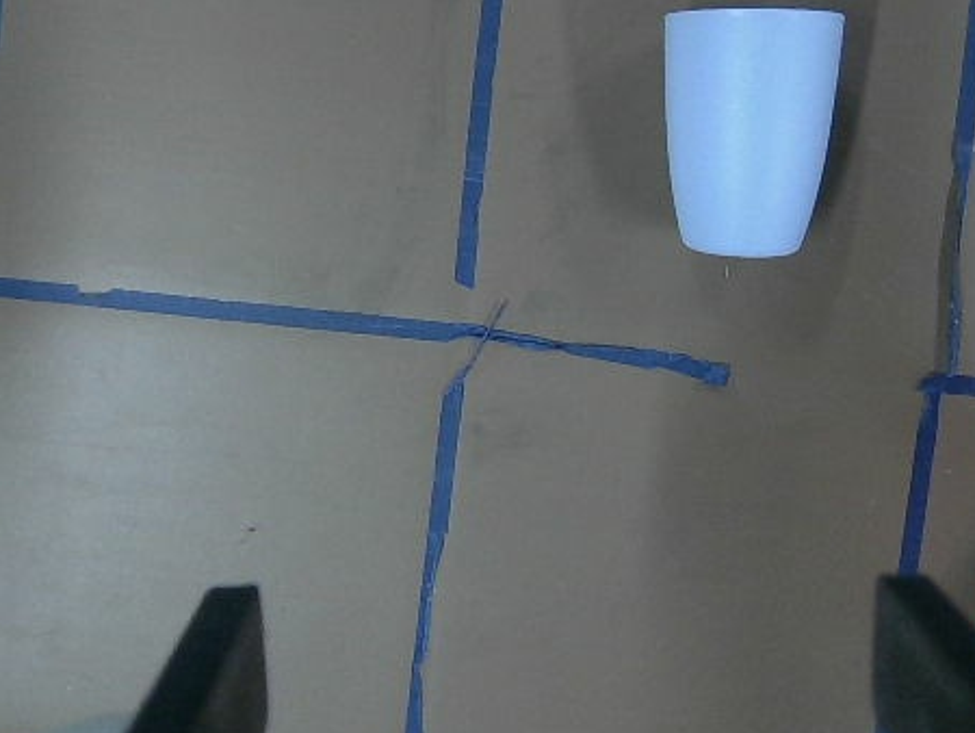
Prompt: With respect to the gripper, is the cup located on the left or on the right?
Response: right

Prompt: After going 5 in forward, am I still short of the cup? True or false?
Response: true

